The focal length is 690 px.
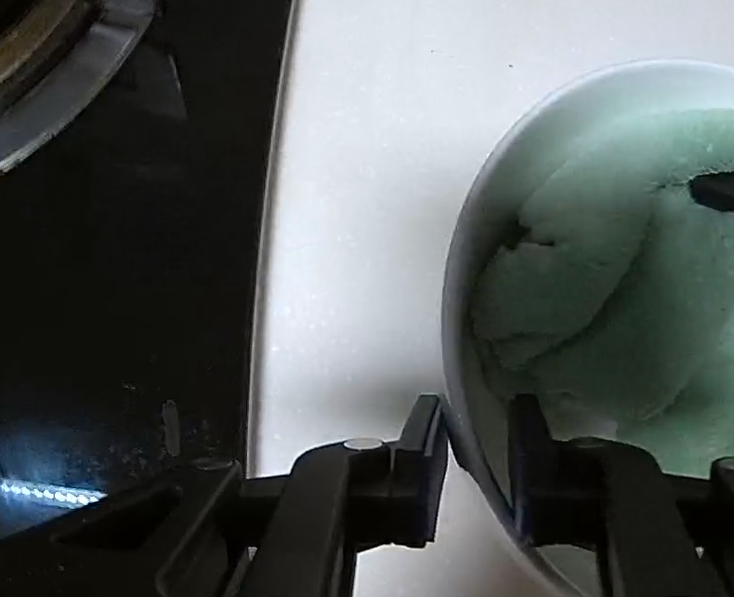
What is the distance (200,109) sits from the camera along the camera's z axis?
227 mm

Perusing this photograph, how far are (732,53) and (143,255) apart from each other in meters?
0.252

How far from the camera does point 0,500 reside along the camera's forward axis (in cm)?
18.4

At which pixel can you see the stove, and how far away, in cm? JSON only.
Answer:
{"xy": [14, 203], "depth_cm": 21.1}

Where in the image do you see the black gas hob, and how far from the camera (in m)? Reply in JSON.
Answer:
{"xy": [14, 110], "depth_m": 0.215}

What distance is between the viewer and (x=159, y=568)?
71mm

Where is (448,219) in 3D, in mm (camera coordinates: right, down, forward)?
(26, -26, 226)

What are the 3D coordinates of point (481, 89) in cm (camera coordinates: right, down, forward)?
(4.1, -7.6, 24.3)

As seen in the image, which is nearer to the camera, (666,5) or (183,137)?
(183,137)

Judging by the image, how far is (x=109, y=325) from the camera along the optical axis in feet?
0.665

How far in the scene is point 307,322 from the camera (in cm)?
21.2

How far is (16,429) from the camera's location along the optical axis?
0.625ft

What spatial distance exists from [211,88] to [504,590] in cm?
18.7

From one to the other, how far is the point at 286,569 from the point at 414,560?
0.426 feet

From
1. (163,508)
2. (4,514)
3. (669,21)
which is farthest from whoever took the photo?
(669,21)

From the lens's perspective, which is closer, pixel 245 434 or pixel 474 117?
pixel 245 434

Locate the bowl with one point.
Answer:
(479, 241)

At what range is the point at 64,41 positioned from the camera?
0.220 metres

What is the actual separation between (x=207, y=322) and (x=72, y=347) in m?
0.044

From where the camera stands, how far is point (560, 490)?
0.308ft
